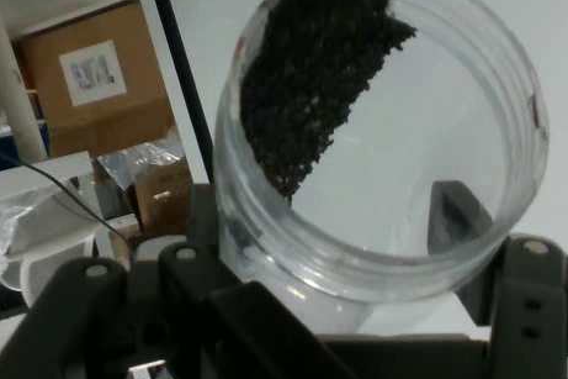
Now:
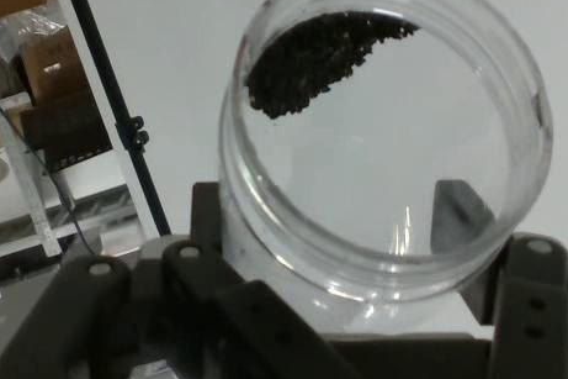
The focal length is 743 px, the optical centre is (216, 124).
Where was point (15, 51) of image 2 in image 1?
[131, 179]
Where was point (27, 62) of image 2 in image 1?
[139, 189]
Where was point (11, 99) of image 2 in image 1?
[115, 221]
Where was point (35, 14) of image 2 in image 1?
[154, 146]
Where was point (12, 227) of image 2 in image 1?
hidden
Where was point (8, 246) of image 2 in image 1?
hidden
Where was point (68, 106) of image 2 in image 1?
[174, 235]
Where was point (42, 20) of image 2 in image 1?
[160, 152]
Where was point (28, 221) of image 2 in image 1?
hidden
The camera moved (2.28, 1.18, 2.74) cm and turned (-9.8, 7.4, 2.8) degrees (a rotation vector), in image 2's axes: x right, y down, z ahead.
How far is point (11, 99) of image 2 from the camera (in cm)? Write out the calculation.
Match in image 1: (115, 221)
Lens distortion: small
With the camera's turn undone = (115, 221) rotated by (9.8, -7.4, -2.8) degrees = (18, 101)
Disparity in x = 18 - 11 = 7 px, too small to triangulate
Depth by eye: about 343.2 cm
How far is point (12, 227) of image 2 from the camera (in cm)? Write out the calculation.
Match in image 1: hidden, so can't triangulate
Depth by eye: about 407.6 cm
